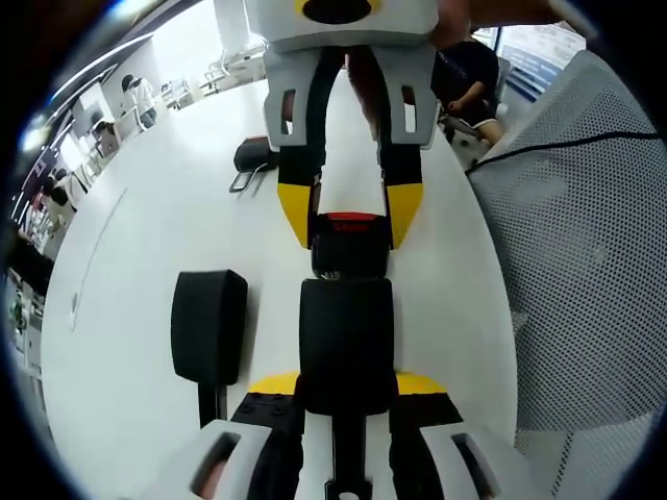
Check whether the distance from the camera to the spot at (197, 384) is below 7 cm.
no

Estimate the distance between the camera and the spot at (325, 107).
11.5 cm

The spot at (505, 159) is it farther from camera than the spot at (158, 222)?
no

